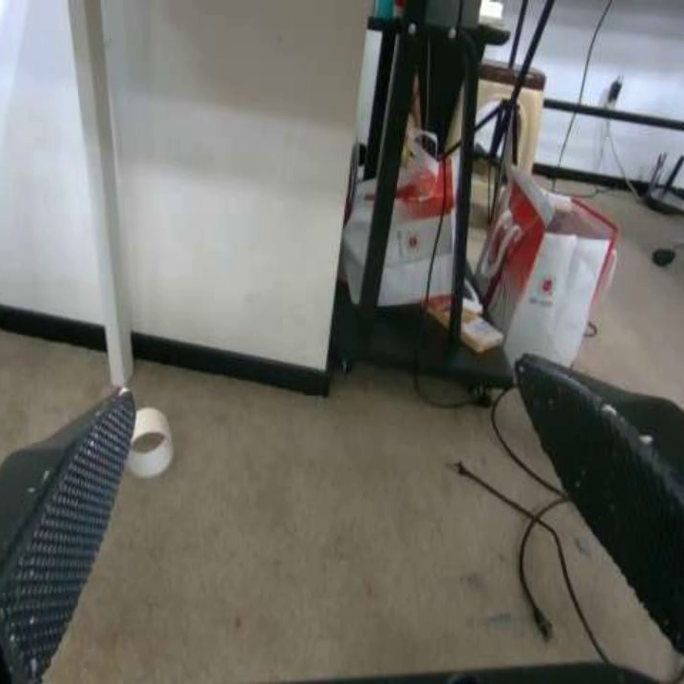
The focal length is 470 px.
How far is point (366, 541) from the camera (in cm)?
72.6
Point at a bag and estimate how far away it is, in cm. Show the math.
Position in the image: (547, 259)
Edge pixels: (480, 255), (598, 293)
Size in pixels = √((598 - 480)² + (293 - 255)²) = 124 px
Physical size ≈ 29.0 cm
Depth = focal length × physical size / size in pixels = 470 × 29.0 / 124 = 109.9 cm
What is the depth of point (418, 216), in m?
0.975
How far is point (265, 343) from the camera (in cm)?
94.6
